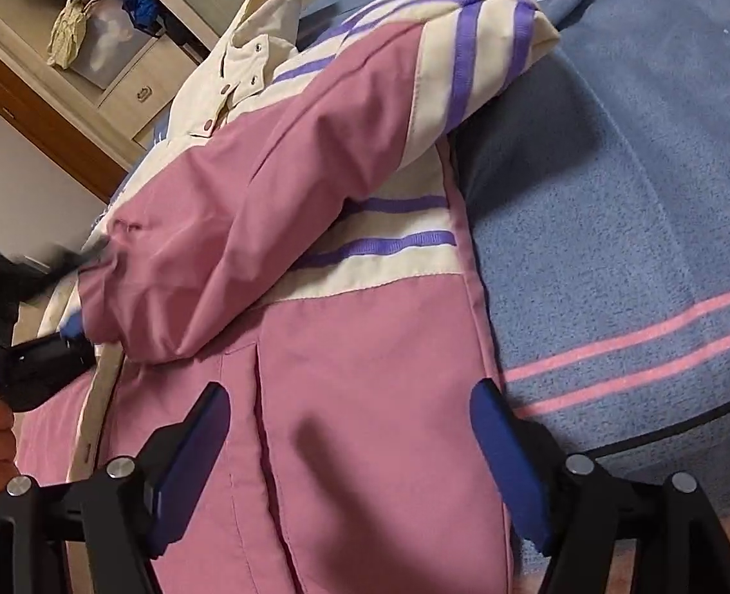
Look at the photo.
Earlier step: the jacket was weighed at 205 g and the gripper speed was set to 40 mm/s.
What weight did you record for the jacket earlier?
The recorded weight was 205 g.

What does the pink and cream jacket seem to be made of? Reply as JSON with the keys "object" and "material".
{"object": "jacket", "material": "woven fabric"}

Checking: how far is the blue plaid bedspread near (680, 153) from the spot at (375, 320)? (in cm) Leave out the unit.
14.9

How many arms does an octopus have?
An octopus has eight arms.

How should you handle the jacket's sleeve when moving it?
Pinch the cuff gently, move slowly

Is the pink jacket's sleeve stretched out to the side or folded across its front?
The sleeve is folded across the front of the jacket.

From this vantage point, how far off is the spot at (138, 579)? (in cm) Leave out the unit.
4.3

